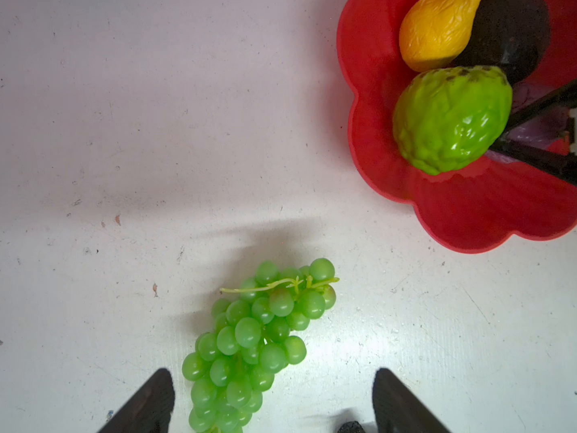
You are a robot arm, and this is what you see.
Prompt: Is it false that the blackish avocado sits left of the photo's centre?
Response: yes

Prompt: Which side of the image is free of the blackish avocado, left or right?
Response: left

